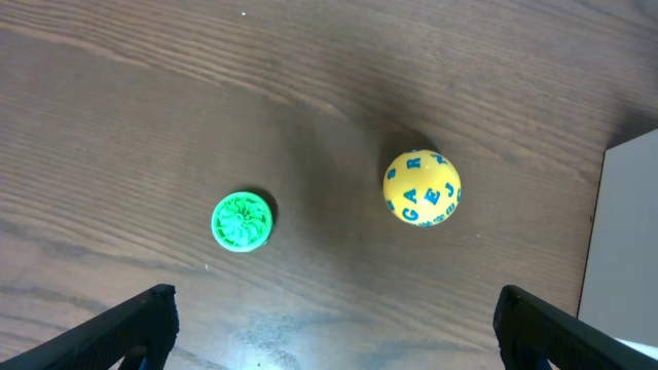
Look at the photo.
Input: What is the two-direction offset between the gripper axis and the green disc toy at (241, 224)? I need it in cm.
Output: 8 centimeters left; 8 centimeters down.
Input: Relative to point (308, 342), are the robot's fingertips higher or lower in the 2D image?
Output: Higher.
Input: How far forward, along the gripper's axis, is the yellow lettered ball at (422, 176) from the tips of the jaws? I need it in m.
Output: 0.17 meters.
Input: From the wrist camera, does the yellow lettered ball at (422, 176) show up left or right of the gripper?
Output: Right.
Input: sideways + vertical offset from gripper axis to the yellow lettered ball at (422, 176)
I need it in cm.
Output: 7 centimeters right; 4 centimeters down.
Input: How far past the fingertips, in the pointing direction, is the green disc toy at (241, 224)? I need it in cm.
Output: 17 centimeters.
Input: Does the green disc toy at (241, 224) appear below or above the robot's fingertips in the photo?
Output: Above.
